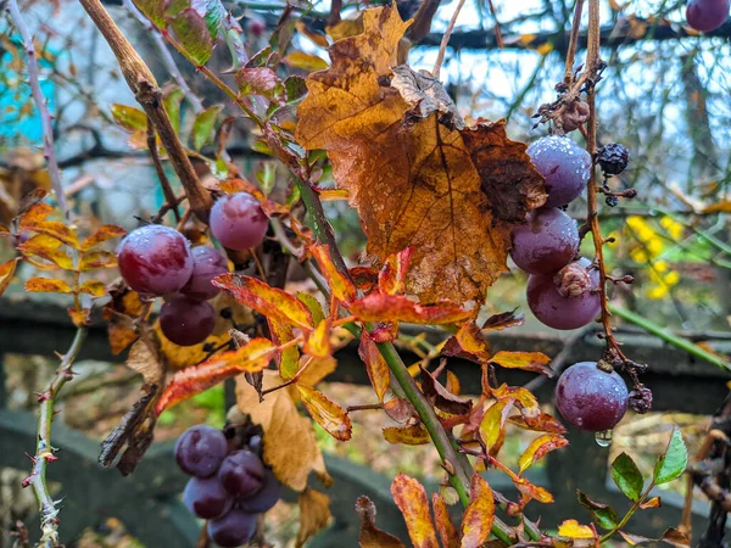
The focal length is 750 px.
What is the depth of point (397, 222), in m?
0.199
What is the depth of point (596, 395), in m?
0.210
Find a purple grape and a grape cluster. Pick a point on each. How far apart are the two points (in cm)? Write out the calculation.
Purple grape: at (591, 397), depth: about 21.0 cm
Grape cluster: at (557, 240), depth: about 19.9 cm
Difference in the image plane: about 4.5 cm
Depth difference = 21.0 - 19.9 = 1.1 cm
Distance = sqrt(difference in the image plane^2 + depth difference^2) = sqrt(4.5^2 + 1.1^2) = 4.6 cm
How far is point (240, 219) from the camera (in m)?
0.257
